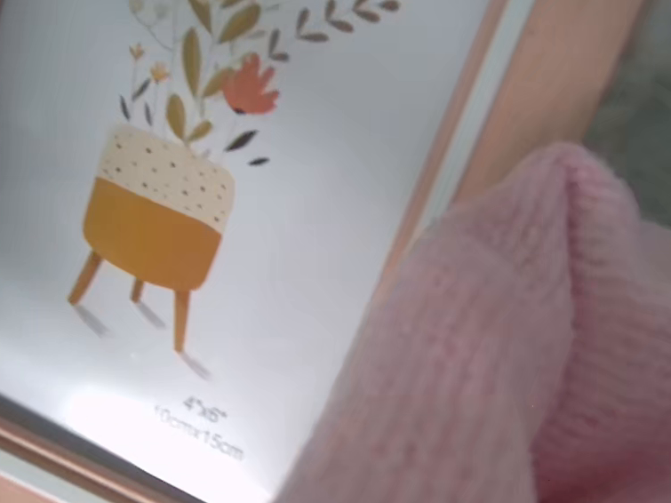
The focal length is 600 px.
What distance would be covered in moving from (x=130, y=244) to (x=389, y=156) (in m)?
0.059

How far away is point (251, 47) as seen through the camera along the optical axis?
0.426 ft

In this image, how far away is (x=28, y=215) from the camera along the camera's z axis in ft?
0.452

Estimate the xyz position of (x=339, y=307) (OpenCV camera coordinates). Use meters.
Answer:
(0.001, 0.012, 0.130)

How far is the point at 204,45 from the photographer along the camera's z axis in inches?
5.15

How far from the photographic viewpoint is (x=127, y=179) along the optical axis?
134mm

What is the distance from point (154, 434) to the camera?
13.6 cm

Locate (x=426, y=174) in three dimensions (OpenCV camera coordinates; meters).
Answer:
(0.019, -0.014, 0.126)

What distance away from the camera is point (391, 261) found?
12.8 centimetres

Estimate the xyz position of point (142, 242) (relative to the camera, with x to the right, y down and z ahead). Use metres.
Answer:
(-0.042, -0.001, 0.134)

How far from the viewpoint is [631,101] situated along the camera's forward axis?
4.91 inches

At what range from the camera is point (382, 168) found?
0.418ft

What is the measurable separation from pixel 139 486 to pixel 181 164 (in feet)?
0.229

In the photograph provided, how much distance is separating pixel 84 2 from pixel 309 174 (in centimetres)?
5.6

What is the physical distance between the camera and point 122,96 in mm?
134

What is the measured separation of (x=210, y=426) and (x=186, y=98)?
0.218 feet

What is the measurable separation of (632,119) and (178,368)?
0.108m

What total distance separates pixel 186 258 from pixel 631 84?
98mm
